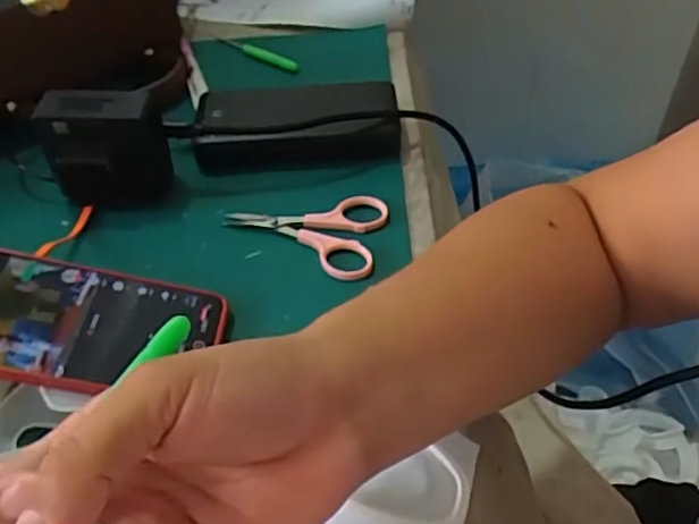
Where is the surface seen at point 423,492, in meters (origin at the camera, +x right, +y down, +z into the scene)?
(0.033, 0.103, 0.297)

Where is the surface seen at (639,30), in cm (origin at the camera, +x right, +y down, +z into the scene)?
(50.1, -40.1, 115.7)

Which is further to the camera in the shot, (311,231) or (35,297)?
(311,231)

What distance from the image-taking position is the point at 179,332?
21.8 cm

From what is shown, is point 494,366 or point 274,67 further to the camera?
point 274,67

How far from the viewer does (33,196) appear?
50.0 centimetres

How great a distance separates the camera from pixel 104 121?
439 millimetres

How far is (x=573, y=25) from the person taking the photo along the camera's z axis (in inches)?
40.52

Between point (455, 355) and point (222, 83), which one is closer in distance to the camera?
point (455, 355)

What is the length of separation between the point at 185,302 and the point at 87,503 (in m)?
0.232

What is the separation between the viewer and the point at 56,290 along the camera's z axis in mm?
384

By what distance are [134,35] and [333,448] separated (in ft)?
1.454

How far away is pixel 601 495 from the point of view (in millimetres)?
427

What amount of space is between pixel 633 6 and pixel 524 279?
97.5cm

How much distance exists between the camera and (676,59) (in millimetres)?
1252

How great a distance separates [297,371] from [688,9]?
1.237 meters

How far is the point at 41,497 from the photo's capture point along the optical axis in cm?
17.2

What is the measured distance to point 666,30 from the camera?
118.5 centimetres

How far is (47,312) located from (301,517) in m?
0.230

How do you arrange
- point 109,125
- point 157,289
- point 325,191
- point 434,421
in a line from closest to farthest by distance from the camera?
point 434,421 < point 157,289 < point 109,125 < point 325,191

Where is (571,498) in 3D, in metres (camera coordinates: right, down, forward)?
(0.141, 0.151, 0.427)

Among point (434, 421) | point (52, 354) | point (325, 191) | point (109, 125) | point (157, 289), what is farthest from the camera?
point (325, 191)

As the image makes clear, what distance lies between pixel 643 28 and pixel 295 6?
76.7 cm
